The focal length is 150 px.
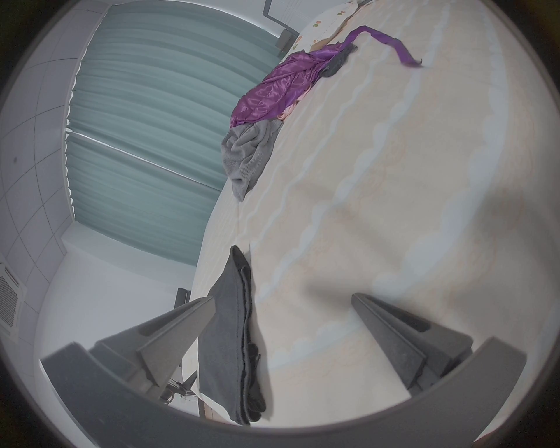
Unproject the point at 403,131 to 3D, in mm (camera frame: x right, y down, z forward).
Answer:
(89, -67, 78)

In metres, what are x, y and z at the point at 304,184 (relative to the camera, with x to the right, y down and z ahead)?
(0.028, -0.046, 0.168)

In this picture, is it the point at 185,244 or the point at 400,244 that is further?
the point at 185,244

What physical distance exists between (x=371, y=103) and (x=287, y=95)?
0.991ft

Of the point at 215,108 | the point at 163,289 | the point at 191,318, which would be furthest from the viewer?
the point at 163,289

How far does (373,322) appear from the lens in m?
0.059

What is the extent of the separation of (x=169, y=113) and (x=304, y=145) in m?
1.684

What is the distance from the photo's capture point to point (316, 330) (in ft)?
0.296

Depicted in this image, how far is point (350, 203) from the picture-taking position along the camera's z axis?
0.106 meters

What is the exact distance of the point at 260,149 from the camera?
325 mm

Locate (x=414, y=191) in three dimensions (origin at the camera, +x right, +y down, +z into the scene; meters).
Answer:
(0.076, -0.019, 0.067)

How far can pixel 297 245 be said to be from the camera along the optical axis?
0.143 meters

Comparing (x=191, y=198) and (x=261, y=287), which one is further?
(x=191, y=198)

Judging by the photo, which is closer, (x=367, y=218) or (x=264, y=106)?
(x=367, y=218)

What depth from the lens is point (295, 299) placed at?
0.120 m

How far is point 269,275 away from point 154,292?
9.338 feet

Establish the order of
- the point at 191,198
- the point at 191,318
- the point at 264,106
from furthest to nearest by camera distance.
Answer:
the point at 191,198 > the point at 264,106 > the point at 191,318

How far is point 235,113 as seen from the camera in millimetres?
376

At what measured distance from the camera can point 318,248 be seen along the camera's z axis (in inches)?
4.69

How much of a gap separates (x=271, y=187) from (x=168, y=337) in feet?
0.763

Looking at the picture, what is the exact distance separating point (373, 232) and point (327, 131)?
0.457ft

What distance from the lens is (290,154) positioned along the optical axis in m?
0.230

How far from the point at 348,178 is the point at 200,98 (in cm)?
165.9
